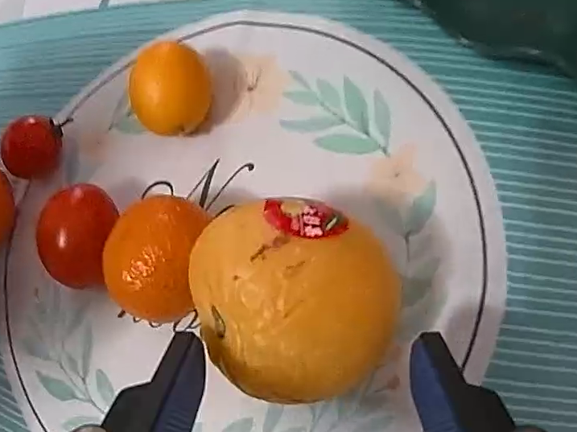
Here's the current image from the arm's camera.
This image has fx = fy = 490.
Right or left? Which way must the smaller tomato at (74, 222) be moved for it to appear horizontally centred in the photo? Right.
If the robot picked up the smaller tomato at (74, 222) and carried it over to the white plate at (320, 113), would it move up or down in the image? Up.
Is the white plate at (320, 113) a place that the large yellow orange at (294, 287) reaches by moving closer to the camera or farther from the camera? Farther.
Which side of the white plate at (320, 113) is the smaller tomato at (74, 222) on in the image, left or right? Left.
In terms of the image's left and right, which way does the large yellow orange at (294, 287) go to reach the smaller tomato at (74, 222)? Left.
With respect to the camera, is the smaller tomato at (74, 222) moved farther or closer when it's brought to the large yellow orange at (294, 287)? Closer.
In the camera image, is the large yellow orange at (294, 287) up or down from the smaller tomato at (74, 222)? Down.
